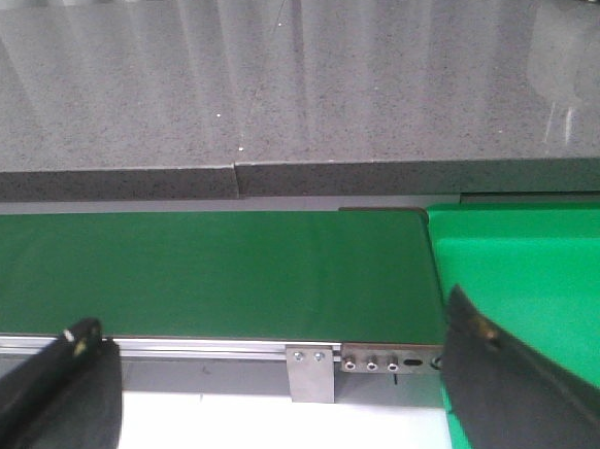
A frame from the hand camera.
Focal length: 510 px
Laterally, the green tray located at (282, 275) lies away from the gripper tips by 0.3 inches right.
Looking down the gripper's axis, the fingertips are behind the green tray located at (282, 275) by 10.6 inches.
